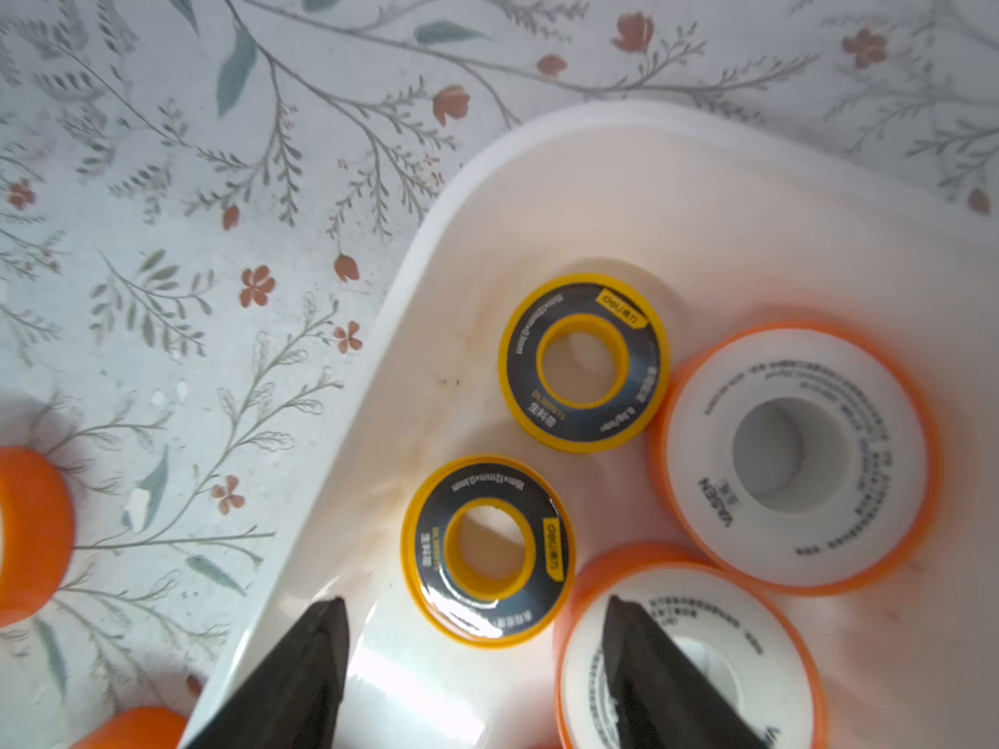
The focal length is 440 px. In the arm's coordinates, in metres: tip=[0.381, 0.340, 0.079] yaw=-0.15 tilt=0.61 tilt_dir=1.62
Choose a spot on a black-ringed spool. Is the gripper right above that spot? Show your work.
Black-ringed spool: at (435, 560)
Going straight down, the gripper lands at: (499, 556)
Error right in the image ≈ -0.020 m
Error up in the image ≈ 0.002 m
Image right, in the arm's axes = (cos(yaw), sin(yaw)) = (cos(-0.15), sin(-0.15)) = (0.989, -0.149)
Image up, in the arm's axes = (-sin(yaw), cos(yaw)) = (0.149, 0.989)
Move = error right * image right + error up * image up = -0.020 * (0.989, -0.149) + 0.002 * (0.149, 0.989) = (-0.019, 0.005) m
New position = tip + move = (0.381, 0.340) + (-0.019, 0.005) = (0.362, 0.345) m
Length of the move = sqrt((-0.019)^2 + 0.005^2) = 0.01965 m
Lined up (within 0.02 m)? 0.01965 < 0.02, so yes
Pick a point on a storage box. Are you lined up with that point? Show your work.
Storage box: at (732, 176)
Going straight down, the gripper lands at: (499, 556)
Error right in the image ≈ 0.060 m
Error up in the image ≈ 0.097 m
Image right, in the arm's axes = (cos(yaw), sin(yaw)) = (cos(-0.15), sin(-0.15)) = (0.989, -0.149)
Image up, in the arm's axes = (-sin(yaw), cos(yaw)) = (0.149, 0.989)
Move = error right * image right + error up * image up = 0.060 * (0.989, -0.149) + 0.097 * (0.149, 0.989) = (0.074, 0.087) m
New position = tip + move = (0.381, 0.340) + (0.074, 0.087) = (0.455, 0.427) m
Length of the move = sqrt(0.074^2 + 0.087^2) = 0.114 m
Lined up (within 0.02 m)? 0.114 >= 0.02, so no
